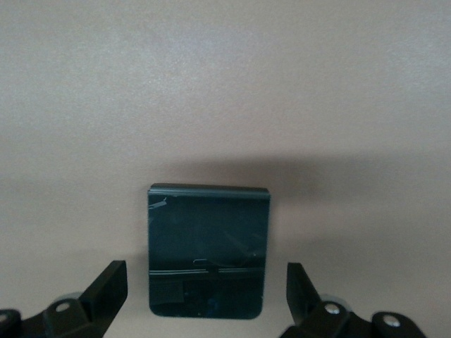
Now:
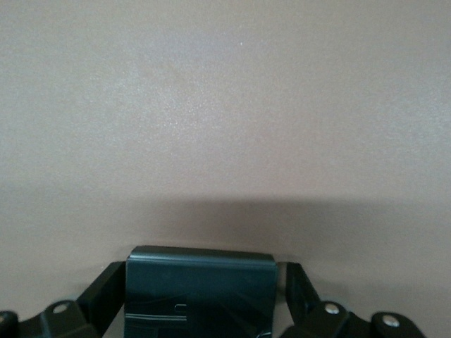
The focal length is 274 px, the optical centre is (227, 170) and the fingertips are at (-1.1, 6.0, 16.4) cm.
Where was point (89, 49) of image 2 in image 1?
[71, 20]
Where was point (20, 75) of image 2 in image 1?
[17, 52]
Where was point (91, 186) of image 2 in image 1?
[96, 143]
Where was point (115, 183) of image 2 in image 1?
[116, 138]
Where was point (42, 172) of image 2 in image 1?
[54, 136]
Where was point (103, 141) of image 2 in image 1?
[99, 102]
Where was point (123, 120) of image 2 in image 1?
[113, 81]
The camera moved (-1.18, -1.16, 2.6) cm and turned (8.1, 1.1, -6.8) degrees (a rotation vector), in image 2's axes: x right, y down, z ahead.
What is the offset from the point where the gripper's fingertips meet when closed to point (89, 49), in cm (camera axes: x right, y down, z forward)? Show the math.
In image 1: (71, 20)
Lens distortion: small
Corrected for the turn = (71, 20) rotated by (-8.1, -1.1, 6.8) degrees = (90, 50)
Parallax in x = 90 − 89 = 1 px, too small to triangulate
Depth by eye ≈ 14.6 cm
Right of the camera ≈ -7.5 cm
Down from the camera ≈ -6.5 cm
Offset = (right, down, depth) − fingertips = (-7.5, -6.5, 14.6) − (-1.1, 6.0, 16.4) = (-6.4, -12.5, -1.8) cm
If I closed now, would that point be between the fingertips? no
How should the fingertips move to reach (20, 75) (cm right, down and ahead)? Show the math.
In image 1: (17, 52)
Lens distortion: small
Corrected for the turn = (17, 52) rotated by (-8.1, -1.1, 6.8) degrees = (33, 71)
Parallax in x = 33 − 20 = 13 px
Pixels from centre = 33 − 227 = -194 px
Depth = (focal length × move right − pixels from centre × move ahead) ÷ parallax = (274 × (-1.18) − (-194) × 2.6) ÷ 13 = (-323.32 − (-504.4)) ÷ 13 = 181.08 ÷ 13 = 13.9 cm
Right of the camera = (x − centre x) × depth ÷ focal length = (20 − 227) × 13.9 ÷ 274 = -10.5 cm
Down from the camera = (y − centre y) × depth ÷ focal length = (75 − 170) × 13.9 ÷ 274 = -4.8 cm
Offset = (right, down, depth) − fingertips = (-10.5, -4.8, 13.9) − (-1.1, 6.0, 16.4) = (-9.4, -10.8, -2.5) cm
If I closed now, would that point be between the fingertips? no
